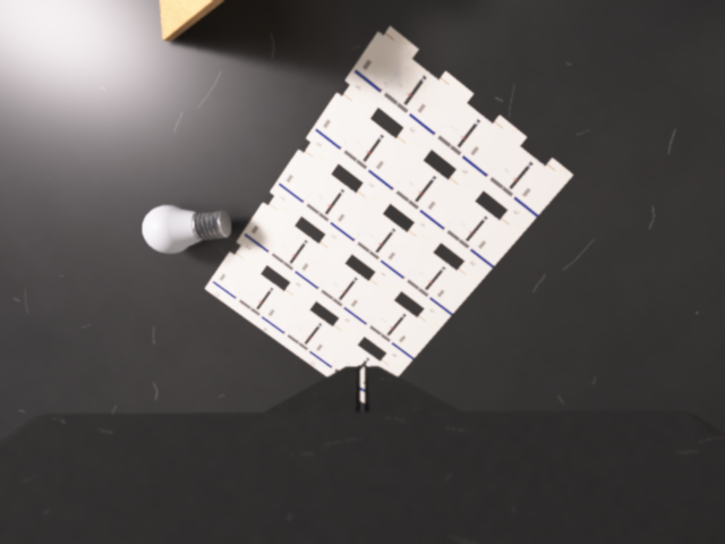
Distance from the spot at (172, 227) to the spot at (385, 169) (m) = 0.196 m
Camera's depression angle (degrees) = 76°
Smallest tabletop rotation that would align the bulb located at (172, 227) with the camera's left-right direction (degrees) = 7°
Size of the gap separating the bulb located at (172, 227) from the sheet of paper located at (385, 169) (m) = 0.014 m
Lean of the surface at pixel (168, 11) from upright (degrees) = 44°
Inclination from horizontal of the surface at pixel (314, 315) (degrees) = 0°
